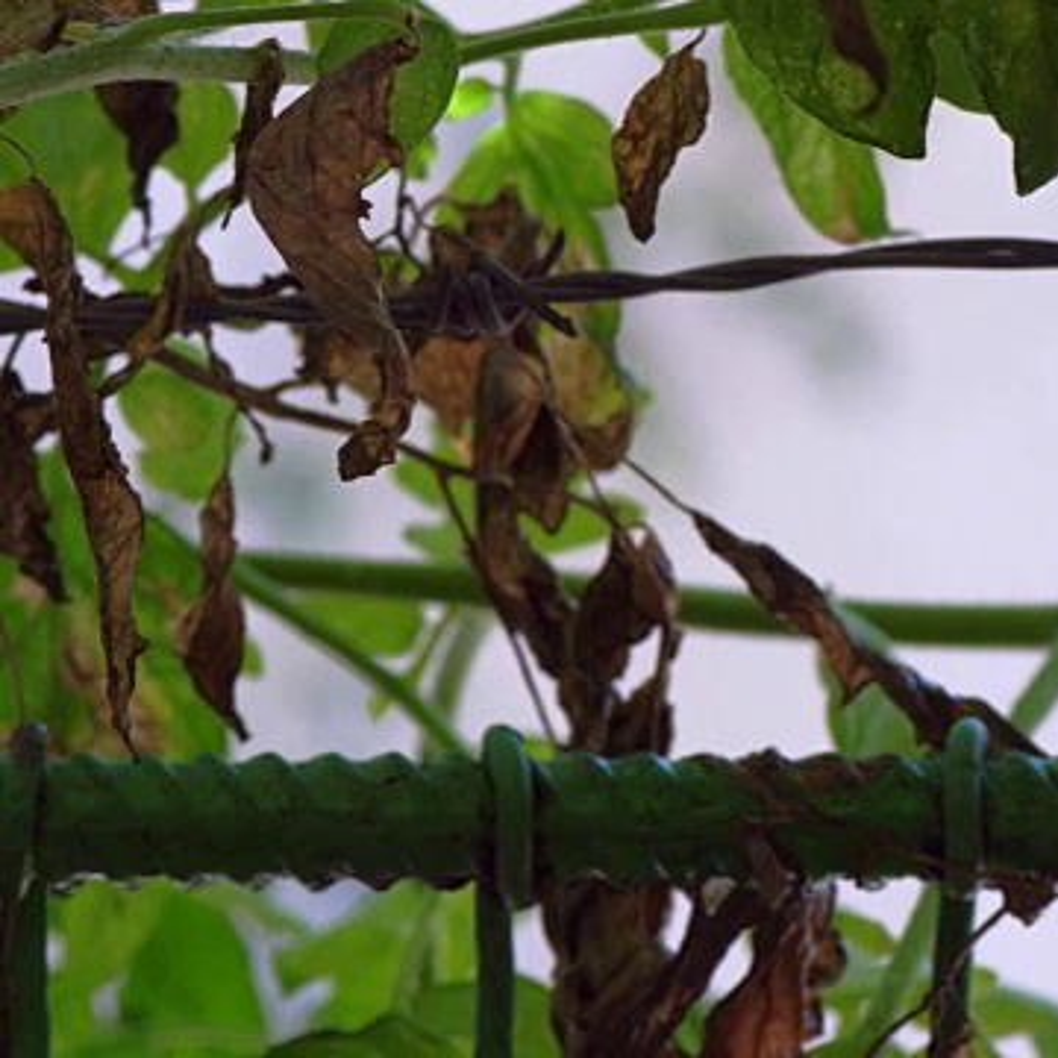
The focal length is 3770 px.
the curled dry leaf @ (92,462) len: 10 centimeters
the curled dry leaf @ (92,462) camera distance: 66 centimeters
